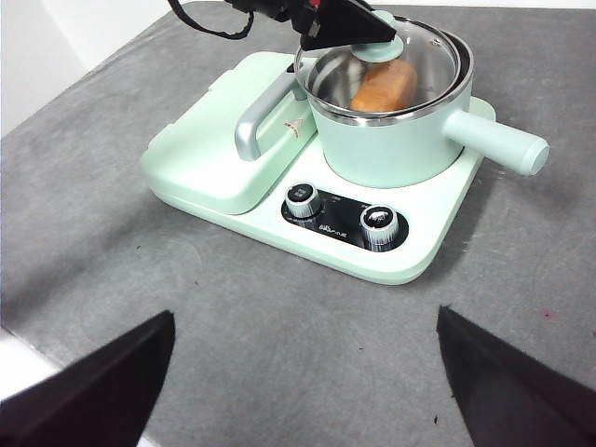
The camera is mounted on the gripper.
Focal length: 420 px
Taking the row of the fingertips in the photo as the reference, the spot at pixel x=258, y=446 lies below it.
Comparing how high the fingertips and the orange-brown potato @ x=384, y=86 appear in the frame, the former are lower.
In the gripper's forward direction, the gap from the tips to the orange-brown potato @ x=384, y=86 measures 31.4 cm.
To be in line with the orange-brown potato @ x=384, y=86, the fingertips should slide 7.4 cm to the right.
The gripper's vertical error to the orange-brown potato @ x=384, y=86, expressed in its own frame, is 4.8 cm up.
